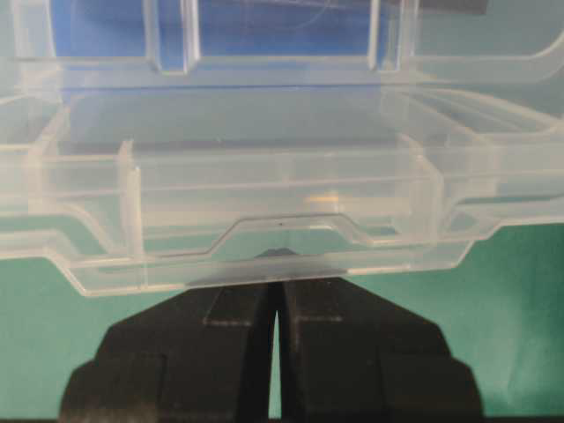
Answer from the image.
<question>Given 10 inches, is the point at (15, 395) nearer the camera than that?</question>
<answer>No</answer>
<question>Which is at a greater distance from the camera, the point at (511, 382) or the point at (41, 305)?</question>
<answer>The point at (511, 382)</answer>
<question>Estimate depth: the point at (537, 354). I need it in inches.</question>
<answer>14.5 inches</answer>
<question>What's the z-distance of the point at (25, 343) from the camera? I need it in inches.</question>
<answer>12.6 inches</answer>
